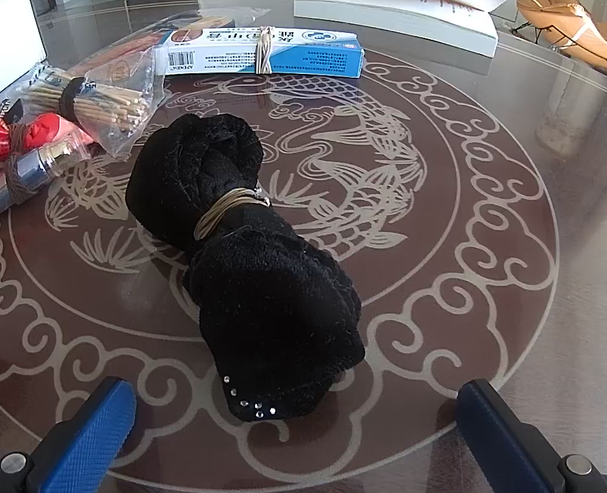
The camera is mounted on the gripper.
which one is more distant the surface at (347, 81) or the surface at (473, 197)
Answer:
the surface at (347, 81)
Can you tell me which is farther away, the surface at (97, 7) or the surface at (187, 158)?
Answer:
the surface at (97, 7)
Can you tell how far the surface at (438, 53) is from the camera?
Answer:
29.0 cm
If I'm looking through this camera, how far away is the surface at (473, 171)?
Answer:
18.2 cm
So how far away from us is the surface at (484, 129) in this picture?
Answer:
21.1 cm
